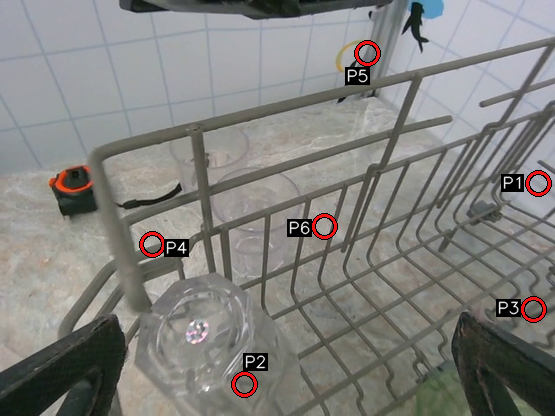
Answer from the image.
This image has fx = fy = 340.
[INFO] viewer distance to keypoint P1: 46.7 cm
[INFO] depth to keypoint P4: 37.5 cm
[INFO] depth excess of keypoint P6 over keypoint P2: 23.3 cm
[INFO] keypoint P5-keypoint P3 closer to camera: Keypoint P3
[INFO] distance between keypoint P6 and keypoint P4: 20.0 cm
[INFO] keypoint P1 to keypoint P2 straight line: 49.3 cm
